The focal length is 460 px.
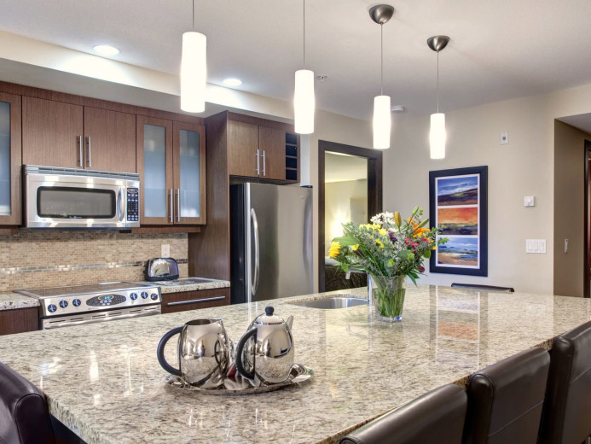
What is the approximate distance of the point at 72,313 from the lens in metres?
2.82

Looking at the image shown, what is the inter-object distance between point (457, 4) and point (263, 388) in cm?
209

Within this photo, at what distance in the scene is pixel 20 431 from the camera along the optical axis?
924 mm

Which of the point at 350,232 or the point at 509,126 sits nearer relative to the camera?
the point at 350,232

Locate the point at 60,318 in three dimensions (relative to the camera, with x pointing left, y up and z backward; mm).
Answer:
(1405, -580, -2765)

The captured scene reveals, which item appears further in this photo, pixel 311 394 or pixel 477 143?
pixel 477 143

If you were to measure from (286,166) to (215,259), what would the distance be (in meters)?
1.08

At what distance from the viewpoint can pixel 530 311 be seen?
2.16 meters

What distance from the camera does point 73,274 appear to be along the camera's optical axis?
3.43 meters

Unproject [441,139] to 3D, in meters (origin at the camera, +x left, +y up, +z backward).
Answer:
(-0.80, 0.45, -2.52)

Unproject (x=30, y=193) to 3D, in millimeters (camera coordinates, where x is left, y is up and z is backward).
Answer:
(1693, 182, -2948)

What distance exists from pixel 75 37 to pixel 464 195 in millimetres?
3402

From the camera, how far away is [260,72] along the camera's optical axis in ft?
10.6

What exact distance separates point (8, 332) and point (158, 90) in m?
1.78

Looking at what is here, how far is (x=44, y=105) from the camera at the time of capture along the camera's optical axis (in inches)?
120

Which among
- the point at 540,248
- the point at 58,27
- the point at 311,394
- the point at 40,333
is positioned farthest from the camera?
the point at 540,248

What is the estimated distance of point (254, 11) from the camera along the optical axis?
92.6 inches

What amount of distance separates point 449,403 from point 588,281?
4.50 meters

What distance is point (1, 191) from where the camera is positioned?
288 cm

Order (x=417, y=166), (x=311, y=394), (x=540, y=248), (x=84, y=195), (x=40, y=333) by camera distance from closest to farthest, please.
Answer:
(x=311, y=394), (x=40, y=333), (x=84, y=195), (x=540, y=248), (x=417, y=166)

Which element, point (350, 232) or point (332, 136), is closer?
point (350, 232)

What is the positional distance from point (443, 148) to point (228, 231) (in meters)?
1.85

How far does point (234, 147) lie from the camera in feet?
12.4
